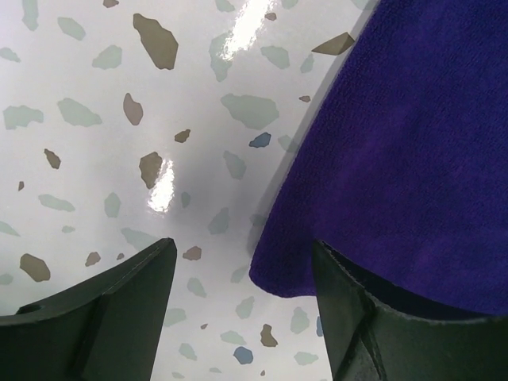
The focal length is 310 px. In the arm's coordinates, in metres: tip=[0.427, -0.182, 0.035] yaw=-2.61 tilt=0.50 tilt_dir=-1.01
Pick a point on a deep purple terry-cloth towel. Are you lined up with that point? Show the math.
Deep purple terry-cloth towel: pixel (398, 178)
Where the gripper would land: (244, 225)
Error right in the picture ≈ 0.078 m
Error up in the picture ≈ 0.028 m
Picture right, in the arm's axes = (cos(yaw), sin(yaw)) = (cos(-2.61), sin(-2.61)) = (-0.862, -0.507)
Picture up, in the arm's axes = (-sin(yaw), cos(yaw)) = (0.507, -0.862)
Move = error right × picture right + error up × picture up = 0.078 × (-0.862, -0.507) + 0.028 × (0.507, -0.862) = (-0.053, -0.064) m
Target = tip + move = (0.427, -0.182) + (-0.053, -0.064) = (0.374, -0.246) m
Length of the move = √((-0.053)² + (-0.064)²) = 0.083 m
Lined up (within 0.02 m)? 0.083 ≥ 0.02, so no
